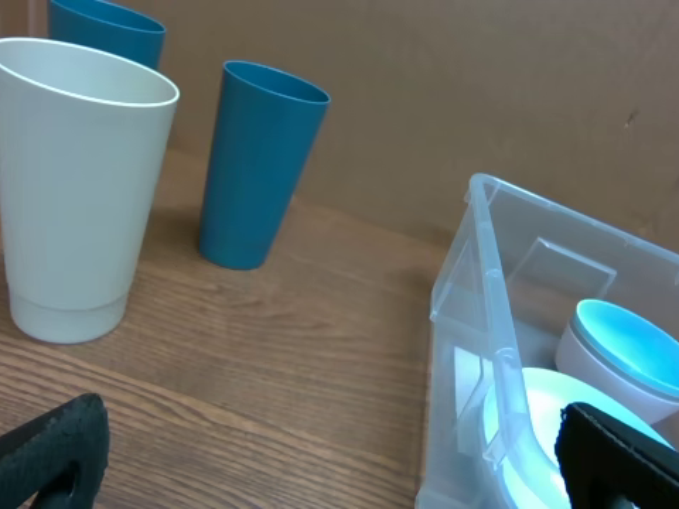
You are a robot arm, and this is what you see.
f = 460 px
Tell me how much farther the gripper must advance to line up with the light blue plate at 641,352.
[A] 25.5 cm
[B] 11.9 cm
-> [A] 25.5 cm
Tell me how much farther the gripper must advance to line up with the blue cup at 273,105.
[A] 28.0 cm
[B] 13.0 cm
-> [A] 28.0 cm
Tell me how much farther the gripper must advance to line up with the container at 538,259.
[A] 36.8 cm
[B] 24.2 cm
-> [A] 36.8 cm
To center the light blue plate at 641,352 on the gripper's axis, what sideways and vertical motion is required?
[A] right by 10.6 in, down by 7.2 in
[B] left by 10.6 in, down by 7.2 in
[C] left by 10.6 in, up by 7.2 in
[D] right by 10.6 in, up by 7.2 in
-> [A] right by 10.6 in, down by 7.2 in
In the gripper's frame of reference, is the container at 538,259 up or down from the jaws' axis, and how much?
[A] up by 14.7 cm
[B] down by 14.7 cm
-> [B] down by 14.7 cm
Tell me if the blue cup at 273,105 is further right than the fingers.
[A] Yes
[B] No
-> [B] No
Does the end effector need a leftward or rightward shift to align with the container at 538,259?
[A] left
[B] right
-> [B] right
